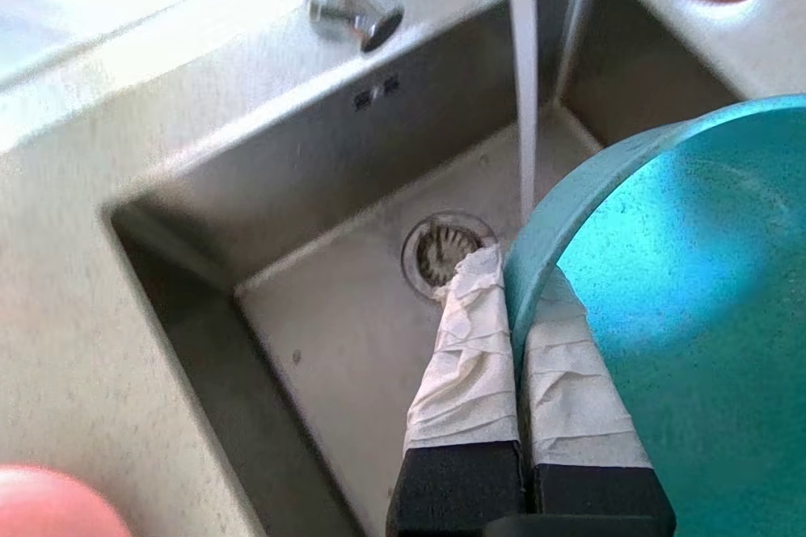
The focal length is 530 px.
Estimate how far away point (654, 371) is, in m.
0.185
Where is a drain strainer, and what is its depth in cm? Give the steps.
Location: (450, 235)
Endpoints: (407, 279), (473, 216)
Size in pixels = √((473 − 407)² + (279 − 216)²) = 91 px
Actual size ≈ 11.0 cm
Depth = focal length × actual size / size in pixels = 530 × 11.0 / 91 = 64.1 cm
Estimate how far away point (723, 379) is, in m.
0.184
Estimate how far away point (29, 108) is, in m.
0.410
